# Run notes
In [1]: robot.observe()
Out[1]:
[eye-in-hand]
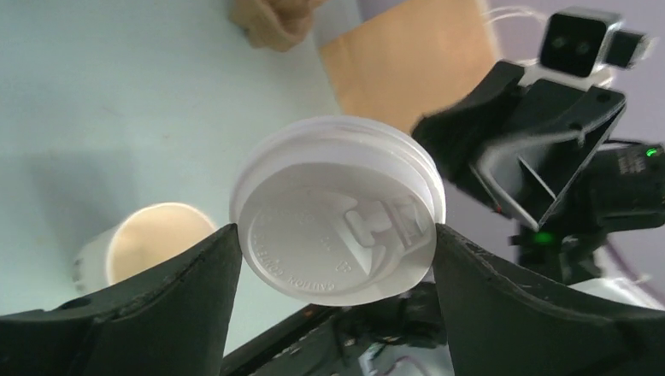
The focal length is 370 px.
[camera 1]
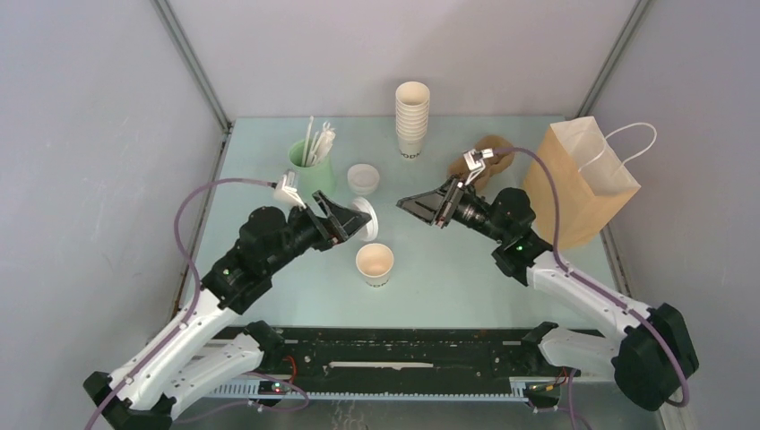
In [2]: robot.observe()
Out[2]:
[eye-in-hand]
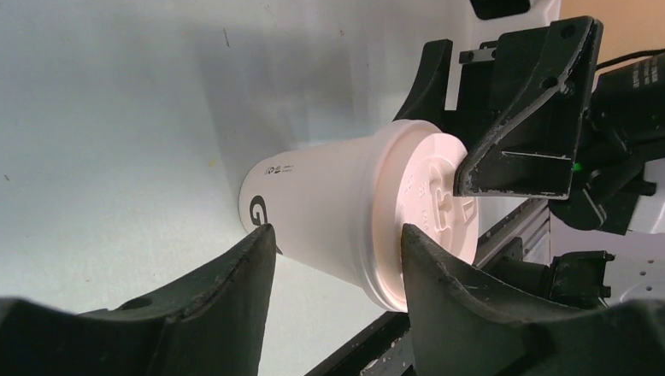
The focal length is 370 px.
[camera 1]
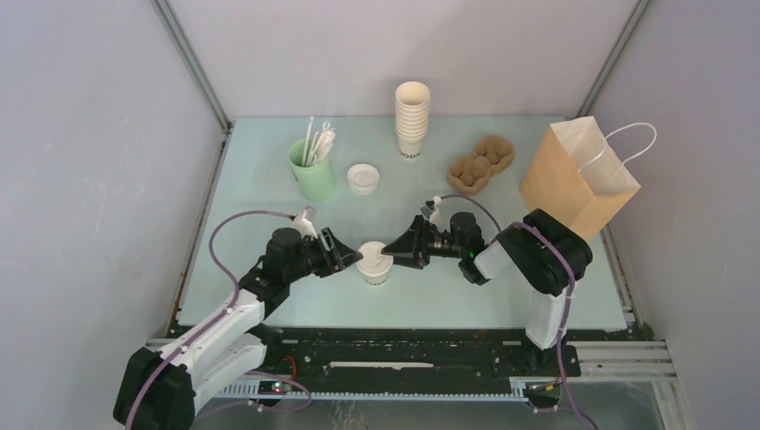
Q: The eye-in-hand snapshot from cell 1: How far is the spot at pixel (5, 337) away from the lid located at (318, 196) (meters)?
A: 0.092m.
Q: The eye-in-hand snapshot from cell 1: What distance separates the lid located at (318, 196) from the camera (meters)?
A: 0.129m.
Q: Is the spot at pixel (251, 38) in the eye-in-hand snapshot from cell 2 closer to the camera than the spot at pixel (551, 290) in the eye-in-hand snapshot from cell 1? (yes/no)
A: No.
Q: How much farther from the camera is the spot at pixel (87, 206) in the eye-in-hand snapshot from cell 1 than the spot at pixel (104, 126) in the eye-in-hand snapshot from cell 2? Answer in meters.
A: 0.156m.
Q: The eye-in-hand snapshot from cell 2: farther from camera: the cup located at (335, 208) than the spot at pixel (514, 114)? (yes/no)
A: No.
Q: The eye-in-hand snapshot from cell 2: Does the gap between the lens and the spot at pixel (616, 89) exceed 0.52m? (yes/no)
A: No.
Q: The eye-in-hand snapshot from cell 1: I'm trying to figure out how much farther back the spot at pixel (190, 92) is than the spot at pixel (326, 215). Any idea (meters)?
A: 0.300m.
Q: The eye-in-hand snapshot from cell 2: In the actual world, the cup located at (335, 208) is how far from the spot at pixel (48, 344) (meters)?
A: 0.122m.
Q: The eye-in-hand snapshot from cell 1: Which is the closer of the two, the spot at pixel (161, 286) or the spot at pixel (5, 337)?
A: The spot at pixel (5, 337).
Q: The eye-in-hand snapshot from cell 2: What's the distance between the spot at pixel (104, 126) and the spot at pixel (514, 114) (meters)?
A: 0.201m.
